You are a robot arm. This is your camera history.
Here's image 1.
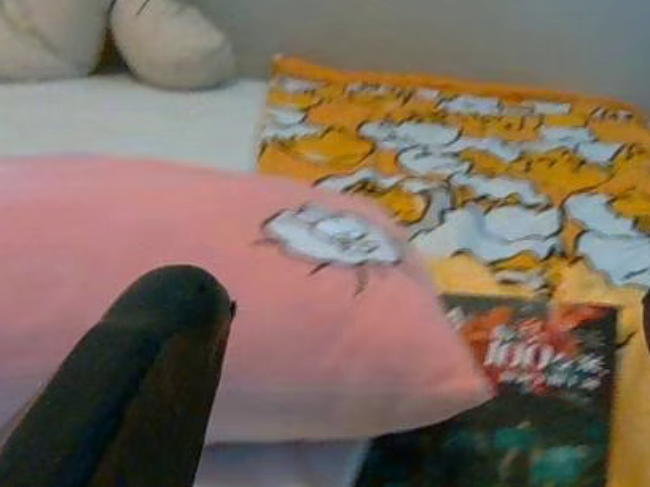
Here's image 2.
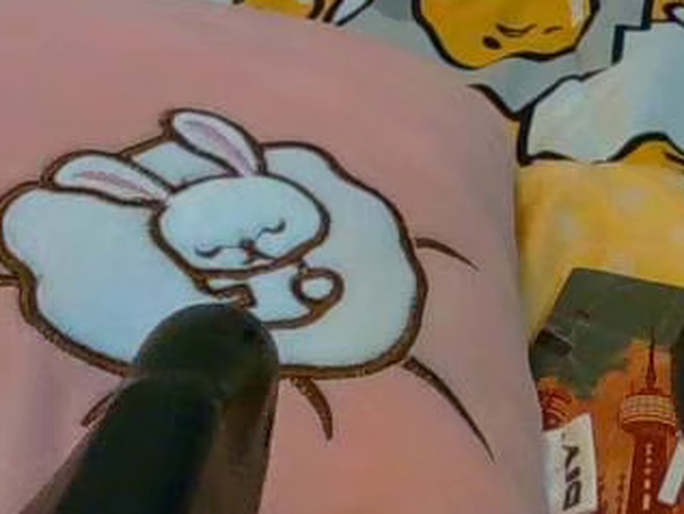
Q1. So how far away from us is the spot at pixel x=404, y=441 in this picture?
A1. ~16.3 centimeters.

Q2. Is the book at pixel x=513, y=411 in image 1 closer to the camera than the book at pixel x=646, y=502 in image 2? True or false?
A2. False.

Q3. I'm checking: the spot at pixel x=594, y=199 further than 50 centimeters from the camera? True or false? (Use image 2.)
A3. False.

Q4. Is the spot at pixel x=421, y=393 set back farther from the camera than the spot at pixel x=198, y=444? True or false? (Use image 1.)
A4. True.

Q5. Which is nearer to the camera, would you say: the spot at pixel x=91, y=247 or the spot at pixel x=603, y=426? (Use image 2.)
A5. The spot at pixel x=91, y=247.

